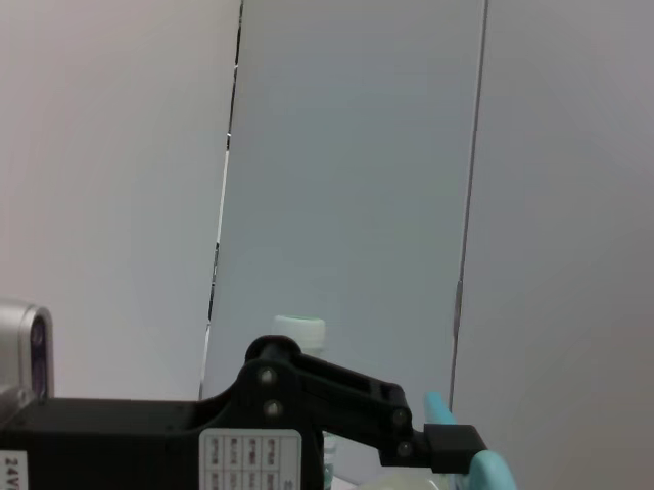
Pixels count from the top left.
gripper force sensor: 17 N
Point x=166, y=180 from the bottle cap located at x=298, y=329, distance? Give it in inches. Tell me briefly.
roughly 19.1 in
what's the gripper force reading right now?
the gripper force sensor reads 17 N.
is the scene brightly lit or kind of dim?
it's kind of dim and flat, with soft greyish light and no harsh shadows.
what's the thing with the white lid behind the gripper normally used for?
it looks like a bottle, which is normally used for holding liquid.
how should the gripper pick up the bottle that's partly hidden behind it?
grip it gently around the body and keep it upright so it doesn't tip or get squashed.
